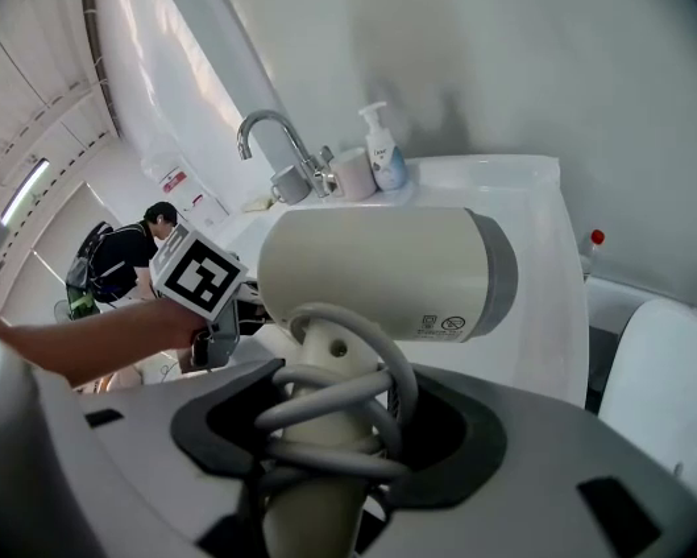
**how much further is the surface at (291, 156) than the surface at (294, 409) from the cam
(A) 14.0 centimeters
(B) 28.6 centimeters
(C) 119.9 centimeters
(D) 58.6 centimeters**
D

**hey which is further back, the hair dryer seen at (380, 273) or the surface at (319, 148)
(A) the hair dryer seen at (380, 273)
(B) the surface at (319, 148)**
B

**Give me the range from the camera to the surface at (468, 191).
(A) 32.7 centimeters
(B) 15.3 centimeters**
A

